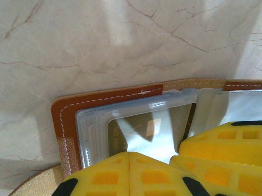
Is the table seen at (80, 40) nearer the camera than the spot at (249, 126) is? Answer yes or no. Yes.
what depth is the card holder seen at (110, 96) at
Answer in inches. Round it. Approximately 3 in.
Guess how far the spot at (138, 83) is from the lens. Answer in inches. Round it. Approximately 3 in.
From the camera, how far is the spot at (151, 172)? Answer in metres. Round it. Approximately 0.07 m.
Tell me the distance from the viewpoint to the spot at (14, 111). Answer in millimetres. Approximately 66 mm.
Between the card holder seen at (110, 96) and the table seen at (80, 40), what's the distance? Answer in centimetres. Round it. Approximately 3 cm.
